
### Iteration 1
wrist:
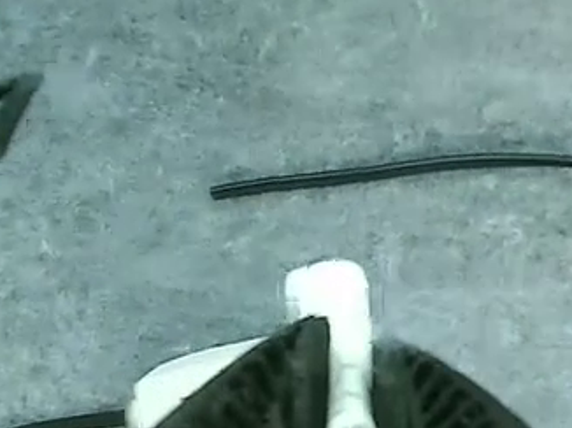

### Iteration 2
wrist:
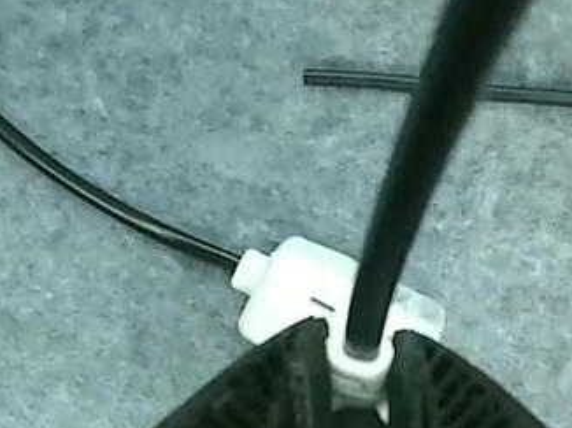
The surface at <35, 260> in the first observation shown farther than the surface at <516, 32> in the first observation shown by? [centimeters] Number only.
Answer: 4.7
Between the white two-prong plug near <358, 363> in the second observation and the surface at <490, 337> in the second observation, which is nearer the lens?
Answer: white two-prong plug near <358, 363> in the second observation
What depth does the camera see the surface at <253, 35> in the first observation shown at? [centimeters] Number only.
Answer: 22.7
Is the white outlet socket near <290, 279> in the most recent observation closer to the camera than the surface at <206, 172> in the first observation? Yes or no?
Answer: yes
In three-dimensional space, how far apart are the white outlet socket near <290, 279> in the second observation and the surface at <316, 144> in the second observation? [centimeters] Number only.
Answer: 3.6
